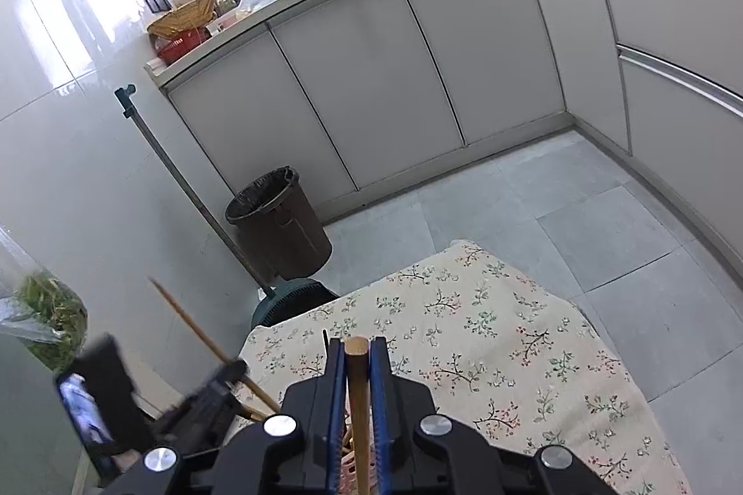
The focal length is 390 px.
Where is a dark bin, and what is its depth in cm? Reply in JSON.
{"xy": [272, 213], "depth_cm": 107.6}
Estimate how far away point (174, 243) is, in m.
0.924
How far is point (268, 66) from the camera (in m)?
1.048
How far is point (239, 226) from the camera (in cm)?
110.5
